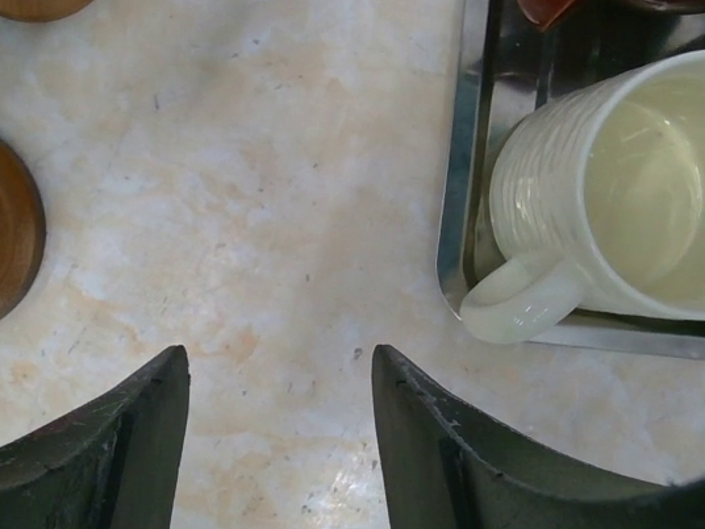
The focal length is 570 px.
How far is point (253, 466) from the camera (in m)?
0.285
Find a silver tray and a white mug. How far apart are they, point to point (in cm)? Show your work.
Silver tray: pixel (525, 66), depth ≈ 26.9 cm
White mug: pixel (672, 195), depth ≈ 26.1 cm
Difference in the image plane ≈ 9.0 cm
Depth difference = 26.9 - 26.1 = 0.8 cm
Straight-line distance = √(difference in the image plane² + depth difference²) = √(9.0² + 0.8²) = 9.0 cm
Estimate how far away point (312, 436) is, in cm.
28.3
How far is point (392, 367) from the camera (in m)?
0.125
